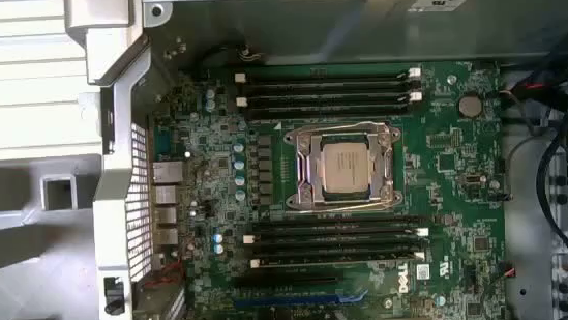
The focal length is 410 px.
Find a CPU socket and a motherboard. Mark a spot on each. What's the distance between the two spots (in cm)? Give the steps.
CPU socket: pixel (344, 160), depth ~ 35.0 cm
Motherboard: pixel (334, 194), depth ~ 35.2 cm
Gap in the image plane ~ 3.0 cm
Depth gap = 35.2 - 35.0 = 0.2 cm
Straight-line distance = sqrt(gap in the image plane**2 + depth gap**2) = sqrt(3.0**2 + 0.2**2) = 3.0 cm
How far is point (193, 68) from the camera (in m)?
0.350
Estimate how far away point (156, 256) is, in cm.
32.8
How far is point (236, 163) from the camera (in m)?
0.351
